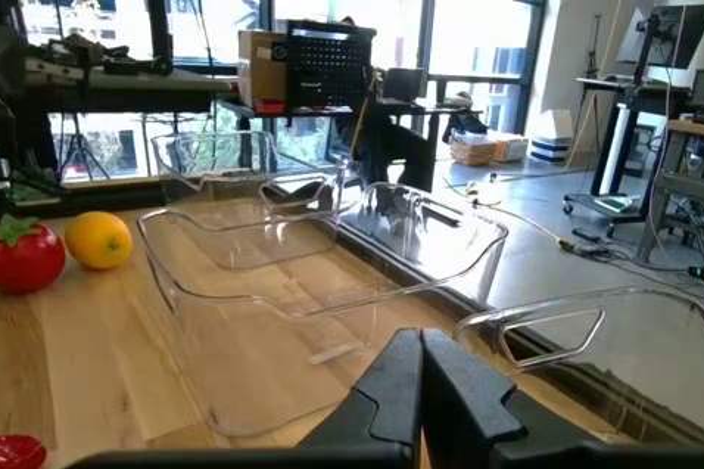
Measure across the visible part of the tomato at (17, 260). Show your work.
Physical size ≈ 6.9 cm
Endpoints: (12, 292), (24, 218)
Size in the image = sqrt((24 - 12)^2 + (292 - 218)^2) = 75 px
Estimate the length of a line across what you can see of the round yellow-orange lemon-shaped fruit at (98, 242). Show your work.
Physical size ≈ 5.8 cm
Endpoints: (98, 213), (98, 269)
Size in the image = 269 - 213 = 56 px
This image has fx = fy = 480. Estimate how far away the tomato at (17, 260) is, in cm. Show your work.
Distance = focal length * physical size / size in the image = 480 * 6.9 / 75 = 44.2 cm
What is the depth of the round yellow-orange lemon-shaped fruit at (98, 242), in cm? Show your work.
Distance = focal length * physical size / size in the image = 480 * 5.8 / 56 = 49.7 cm
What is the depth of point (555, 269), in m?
2.915
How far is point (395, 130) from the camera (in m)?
3.234
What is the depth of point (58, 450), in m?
0.284
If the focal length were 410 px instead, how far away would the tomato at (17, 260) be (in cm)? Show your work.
Distance = focal length * physical size / size in the image = 410 * 6.9 / 75 = 37.7 cm
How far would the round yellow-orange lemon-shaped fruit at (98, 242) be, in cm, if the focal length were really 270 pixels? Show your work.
Distance = focal length * physical size / size in the image = 270 * 5.8 / 56 = 28.0 cm
